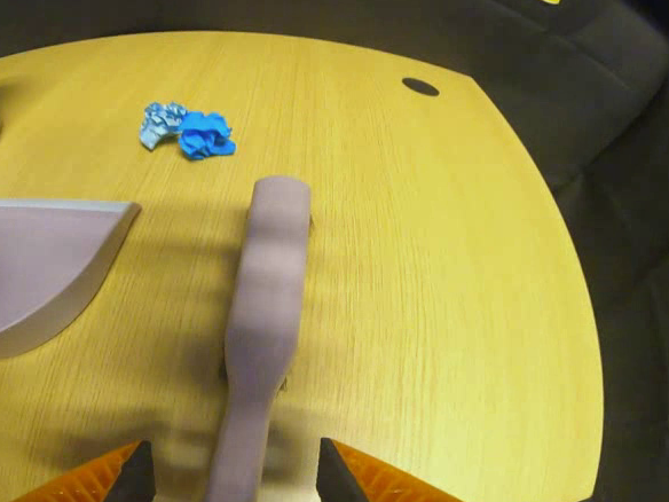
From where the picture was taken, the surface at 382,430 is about 20cm away.
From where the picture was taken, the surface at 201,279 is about 22cm away.
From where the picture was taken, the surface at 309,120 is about 35cm away.
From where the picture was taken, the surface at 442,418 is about 21cm away.
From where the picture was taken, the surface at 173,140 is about 30cm away.
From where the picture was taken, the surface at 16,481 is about 11cm away.
